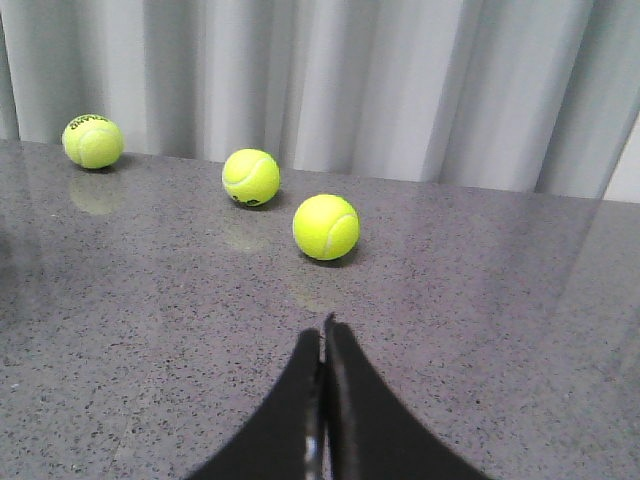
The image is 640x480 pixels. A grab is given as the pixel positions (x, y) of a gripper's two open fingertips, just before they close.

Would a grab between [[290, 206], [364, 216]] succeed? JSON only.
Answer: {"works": false, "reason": "misses"}

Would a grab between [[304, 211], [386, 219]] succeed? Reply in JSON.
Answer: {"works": false, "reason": "misses"}

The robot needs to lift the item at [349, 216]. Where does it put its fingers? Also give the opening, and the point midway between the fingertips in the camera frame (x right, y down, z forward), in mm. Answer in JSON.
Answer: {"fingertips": [[282, 222], [370, 234]], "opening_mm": 89, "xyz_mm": [9, 0, 489]}

